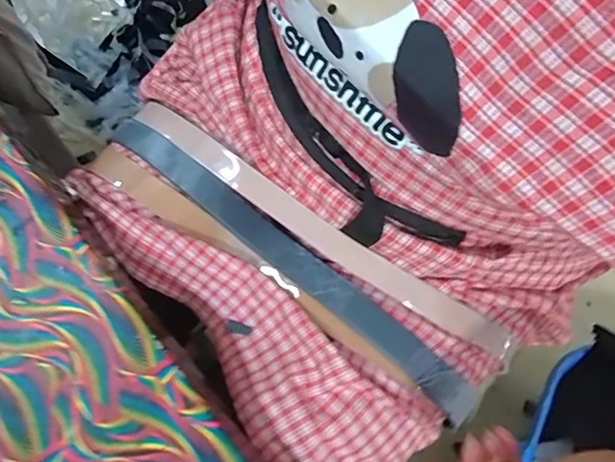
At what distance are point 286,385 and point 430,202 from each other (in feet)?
0.546

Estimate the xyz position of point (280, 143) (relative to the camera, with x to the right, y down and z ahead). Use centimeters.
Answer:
(-2.0, -6.4, 33.7)

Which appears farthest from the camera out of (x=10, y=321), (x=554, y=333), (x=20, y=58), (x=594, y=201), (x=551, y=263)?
(x=20, y=58)

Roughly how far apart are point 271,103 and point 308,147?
0.173 feet

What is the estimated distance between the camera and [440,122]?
19.2 centimetres

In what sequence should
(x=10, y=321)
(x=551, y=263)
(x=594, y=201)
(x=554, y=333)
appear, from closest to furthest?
(x=594, y=201) → (x=10, y=321) → (x=551, y=263) → (x=554, y=333)

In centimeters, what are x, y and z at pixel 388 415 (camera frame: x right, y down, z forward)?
(5.9, 13.6, 34.5)

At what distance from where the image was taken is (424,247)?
1.053 feet

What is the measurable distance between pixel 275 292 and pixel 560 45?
24.7cm

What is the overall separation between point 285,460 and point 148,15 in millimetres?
1028

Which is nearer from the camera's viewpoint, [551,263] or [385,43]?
[385,43]

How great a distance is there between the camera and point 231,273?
361 mm

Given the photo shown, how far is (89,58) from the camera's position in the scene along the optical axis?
1.097 metres

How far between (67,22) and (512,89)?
1238 millimetres

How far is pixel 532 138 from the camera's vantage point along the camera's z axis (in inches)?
6.93

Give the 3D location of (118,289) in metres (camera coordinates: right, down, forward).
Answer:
(-0.123, 0.038, 0.292)

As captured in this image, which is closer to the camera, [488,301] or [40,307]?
[40,307]

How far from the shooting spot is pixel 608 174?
16.7 cm

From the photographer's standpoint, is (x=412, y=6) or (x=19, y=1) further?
(x=19, y=1)

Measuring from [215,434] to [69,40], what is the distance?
1144mm

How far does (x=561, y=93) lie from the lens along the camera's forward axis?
163 mm

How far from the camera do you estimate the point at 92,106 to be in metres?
1.055

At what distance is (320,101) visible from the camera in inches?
10.99
